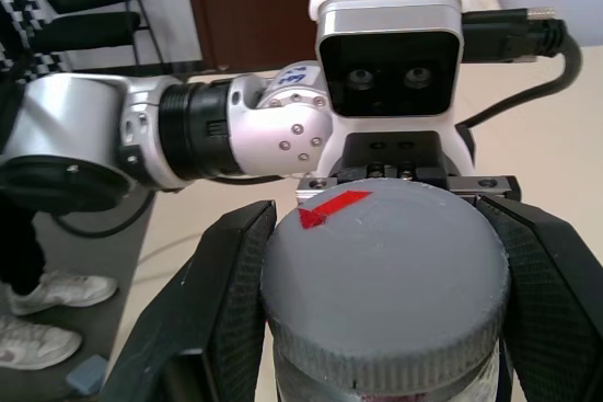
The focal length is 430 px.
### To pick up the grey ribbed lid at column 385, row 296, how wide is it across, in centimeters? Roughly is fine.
Roughly 4 cm.

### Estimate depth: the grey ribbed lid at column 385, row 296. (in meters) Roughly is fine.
Somewhere near 0.07 m.

